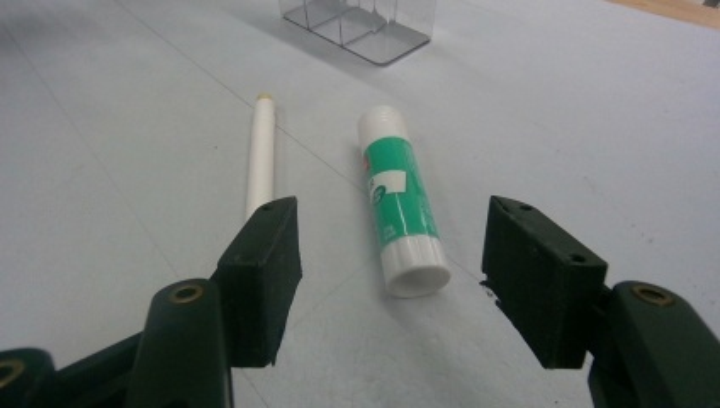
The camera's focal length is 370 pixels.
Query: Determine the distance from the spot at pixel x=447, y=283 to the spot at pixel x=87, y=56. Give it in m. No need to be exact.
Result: approx 0.32 meters
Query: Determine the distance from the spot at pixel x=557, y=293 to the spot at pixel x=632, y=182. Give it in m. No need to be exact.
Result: approx 0.15 meters
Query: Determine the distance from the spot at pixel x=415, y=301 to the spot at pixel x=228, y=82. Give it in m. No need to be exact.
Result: approx 0.20 meters
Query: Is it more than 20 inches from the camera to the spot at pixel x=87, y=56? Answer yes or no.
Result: no
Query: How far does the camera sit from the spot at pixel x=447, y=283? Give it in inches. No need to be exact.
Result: Roughly 6 inches from the viewpoint.
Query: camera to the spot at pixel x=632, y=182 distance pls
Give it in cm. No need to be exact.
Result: The depth is 19 centimeters.
